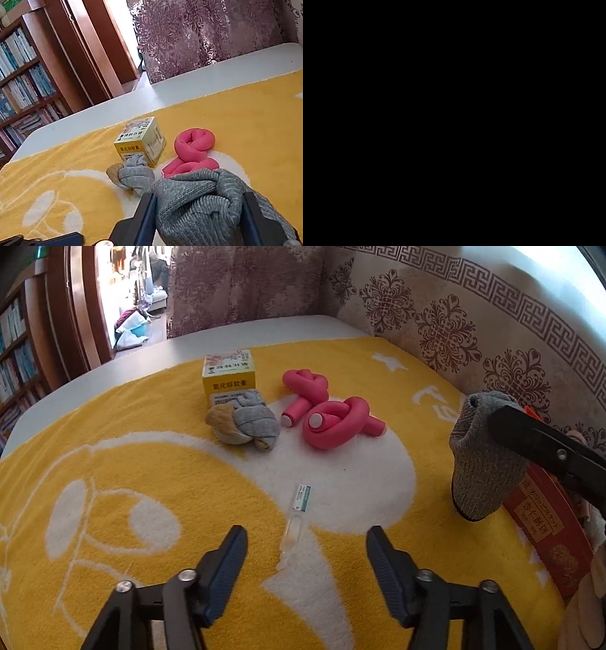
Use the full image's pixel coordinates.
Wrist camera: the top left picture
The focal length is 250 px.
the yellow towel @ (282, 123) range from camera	27 cm.
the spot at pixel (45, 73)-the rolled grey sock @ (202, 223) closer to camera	The rolled grey sock @ (202, 223).
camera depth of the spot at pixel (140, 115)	47 cm.
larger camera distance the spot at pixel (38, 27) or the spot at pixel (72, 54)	The spot at pixel (72, 54).
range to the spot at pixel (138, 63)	291 cm.
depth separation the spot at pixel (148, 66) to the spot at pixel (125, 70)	207 cm.
